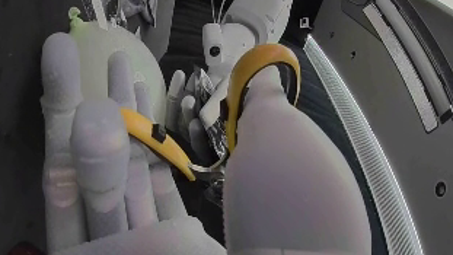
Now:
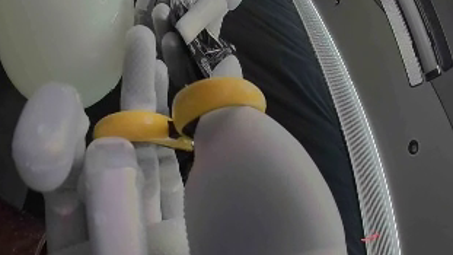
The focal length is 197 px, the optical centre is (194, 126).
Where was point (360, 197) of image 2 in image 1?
[390, 251]
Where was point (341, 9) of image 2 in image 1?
[357, 62]
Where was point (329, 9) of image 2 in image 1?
[346, 64]
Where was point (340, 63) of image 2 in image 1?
[360, 117]
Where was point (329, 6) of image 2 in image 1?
[345, 61]
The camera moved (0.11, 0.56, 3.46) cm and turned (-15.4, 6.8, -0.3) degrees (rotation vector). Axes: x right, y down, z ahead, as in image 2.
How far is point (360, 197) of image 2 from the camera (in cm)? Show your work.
In image 1: (390, 251)
Lens distortion: too large to triangulate
Depth: about 115.8 cm
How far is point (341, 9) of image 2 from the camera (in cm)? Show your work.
In image 1: (357, 62)
Lens distortion: too large to triangulate
Depth: about 154.5 cm
